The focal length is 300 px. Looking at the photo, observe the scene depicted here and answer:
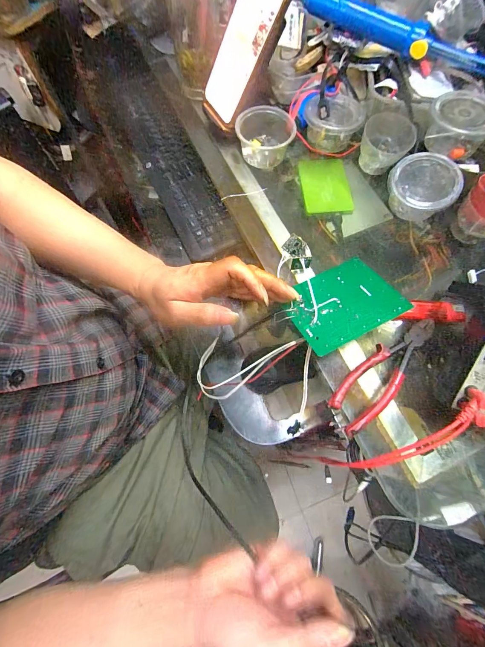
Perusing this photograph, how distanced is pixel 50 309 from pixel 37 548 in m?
0.337

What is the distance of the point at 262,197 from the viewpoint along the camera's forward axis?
40.1 cm

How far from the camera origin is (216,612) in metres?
0.261

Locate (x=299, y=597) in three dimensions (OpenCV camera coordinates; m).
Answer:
(0.051, 0.244, 0.265)

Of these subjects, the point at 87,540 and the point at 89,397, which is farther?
the point at 87,540

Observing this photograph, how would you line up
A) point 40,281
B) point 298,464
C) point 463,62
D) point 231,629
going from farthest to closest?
point 298,464, point 463,62, point 40,281, point 231,629

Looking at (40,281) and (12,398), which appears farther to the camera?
(40,281)

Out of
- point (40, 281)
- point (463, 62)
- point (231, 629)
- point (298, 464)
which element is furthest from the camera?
point (298, 464)

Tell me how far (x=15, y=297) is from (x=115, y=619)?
30.7cm

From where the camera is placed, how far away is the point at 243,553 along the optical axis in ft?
0.990

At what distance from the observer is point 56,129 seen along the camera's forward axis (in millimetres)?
706

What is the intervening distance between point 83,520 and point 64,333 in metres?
0.287

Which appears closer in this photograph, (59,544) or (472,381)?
(472,381)

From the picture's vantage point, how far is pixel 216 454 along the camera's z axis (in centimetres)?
55.3

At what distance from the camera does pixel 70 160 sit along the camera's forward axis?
781mm

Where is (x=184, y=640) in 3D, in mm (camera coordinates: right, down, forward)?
(-50, 271, 255)

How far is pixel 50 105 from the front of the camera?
2.151 feet

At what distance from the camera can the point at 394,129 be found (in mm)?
402

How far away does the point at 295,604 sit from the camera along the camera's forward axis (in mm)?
262

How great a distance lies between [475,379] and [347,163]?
363mm

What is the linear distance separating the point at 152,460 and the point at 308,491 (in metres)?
0.781

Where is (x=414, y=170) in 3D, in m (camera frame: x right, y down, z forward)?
(0.214, -0.190, 0.368)

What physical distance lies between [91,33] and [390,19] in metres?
0.523
